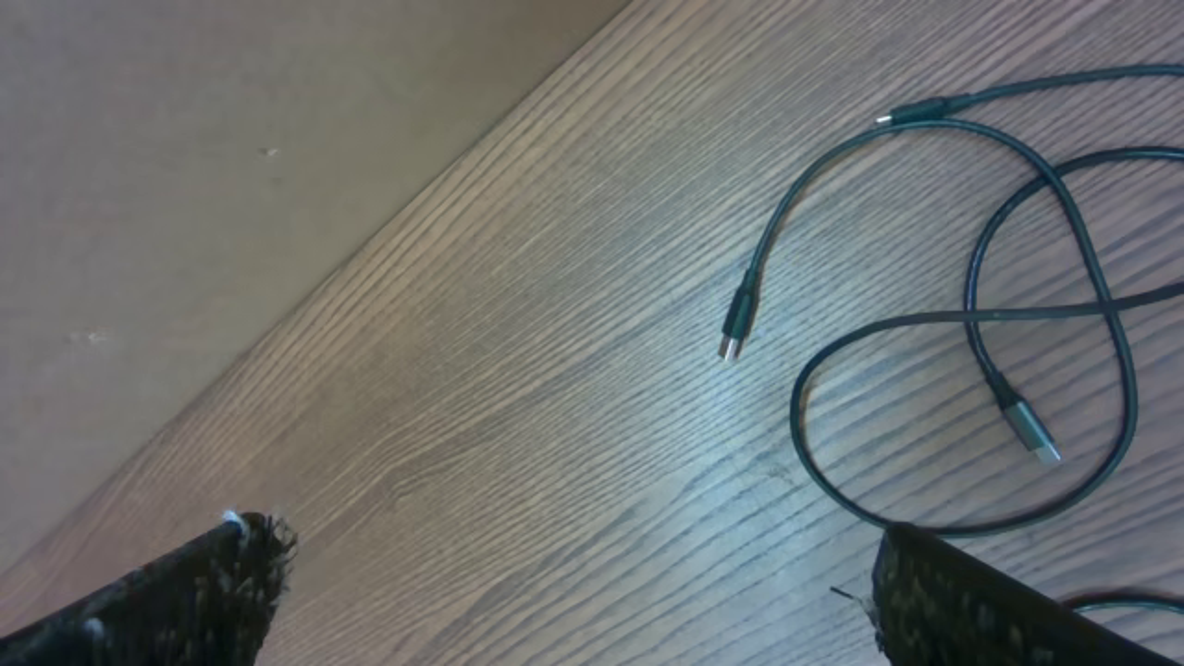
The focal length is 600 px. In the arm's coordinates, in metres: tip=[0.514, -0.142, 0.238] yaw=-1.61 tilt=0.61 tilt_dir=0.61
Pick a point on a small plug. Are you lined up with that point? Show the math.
Small plug: at (1022, 417)
Going straight down, the gripper lands at: (768, 415)
Offset right in the picture ≈ 0.113 m
Offset up in the picture ≈ 0.005 m
Picture right, in the arm's axes = (cos(yaw), sin(yaw)) = (cos(-1.61), sin(-1.61)) = (-0.039, -0.999)
Picture up, in the arm's axes = (-sin(yaw), cos(yaw)) = (0.999, -0.039)
Move = offset right × picture right + offset up × picture up = 0.113 × (-0.039, -0.999) + 0.005 × (0.999, -0.039) = (0.001, -0.113) m
Target = tip + move = (0.514, -0.142) + (0.001, -0.113) = (0.515, -0.255) m
Distance to move = √(0.001² + (-0.113)²) = 0.113 m
Lined up (within 0.02 m)? 0.113 ≥ 0.02, so no
